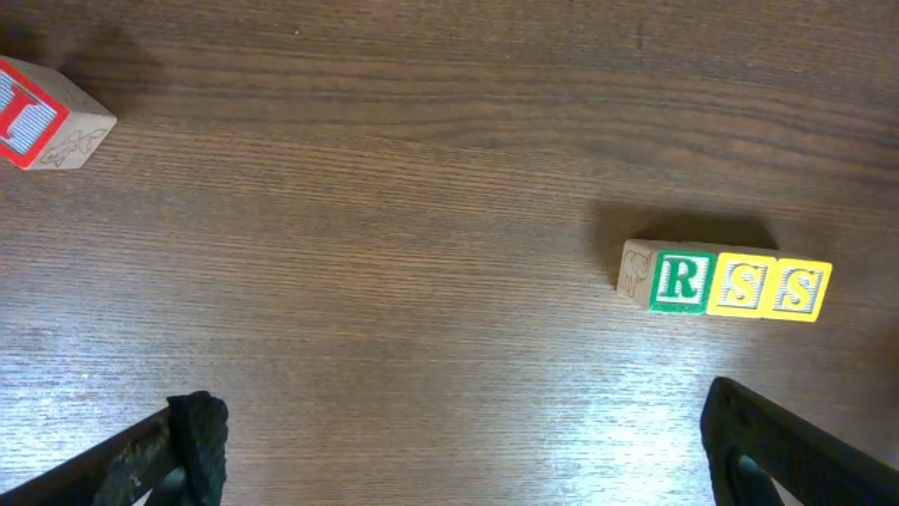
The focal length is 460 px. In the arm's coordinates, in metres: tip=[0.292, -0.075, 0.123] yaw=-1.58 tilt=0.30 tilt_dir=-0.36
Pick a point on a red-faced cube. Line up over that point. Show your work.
Red-faced cube: at (58, 124)
Where the gripper would land: (419, 275)
Offset right in the image ≈ -0.136 m
Offset up in the image ≈ 0.067 m
Image right, in the arm's axes = (cos(yaw), sin(yaw)) = (cos(-1.58), sin(-1.58)) = (-0.009, -1.000)
Image up, in the arm's axes = (-sin(yaw), cos(yaw)) = (1.000, -0.009)
Move = offset right × image right + offset up × image up = -0.136 × (-0.009, -1.000) + 0.067 × (1.000, -0.009) = (0.068, 0.135) m
New position = tip + move = (0.292, -0.075) + (0.068, 0.135) = (0.360, 0.060) m
Distance to move = √(0.068² + 0.135²) = 0.151 m
Lined up already (within 0.02 m)? 0.151 ≥ 0.02, so no
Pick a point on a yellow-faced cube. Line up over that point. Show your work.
Yellow-faced cube: at (745, 281)
Where the gripper would land: (419, 275)
Offset right in the image ≈ 0.152 m
Offset up in the image ≈ 0.002 m
Image right, in the arm's axes = (cos(yaw), sin(yaw)) = (cos(-1.58), sin(-1.58)) = (-0.009, -1.000)
Image up, in the arm's axes = (-sin(yaw), cos(yaw)) = (1.000, -0.009)
Move = offset right × image right + offset up × image up = 0.152 × (-0.009, -1.000) + 0.002 × (1.000, -0.009) = (0.001, -0.152) m
New position = tip + move = (0.292, -0.075) + (0.001, -0.152) = (0.293, -0.227) m
Distance to move = √(0.001² + (-0.152)²) = 0.152 m
Lined up already (within 0.02 m)? 0.152 ≥ 0.02, so no
